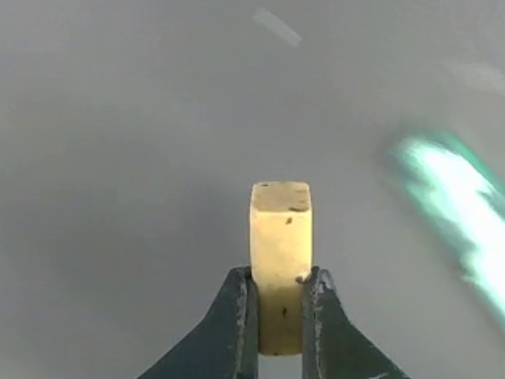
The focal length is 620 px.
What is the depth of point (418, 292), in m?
0.201
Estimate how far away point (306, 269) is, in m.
0.128
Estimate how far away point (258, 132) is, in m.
0.194
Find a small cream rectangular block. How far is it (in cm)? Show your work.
Position in the image: (282, 230)
Endpoints: (281, 182), (281, 355)
Size in the image = 355 - 182 = 173 px
Actual size ~ 3.8 cm
Depth = focal length * actual size / size in the image = 620 * 3.8 / 173 = 13.6 cm
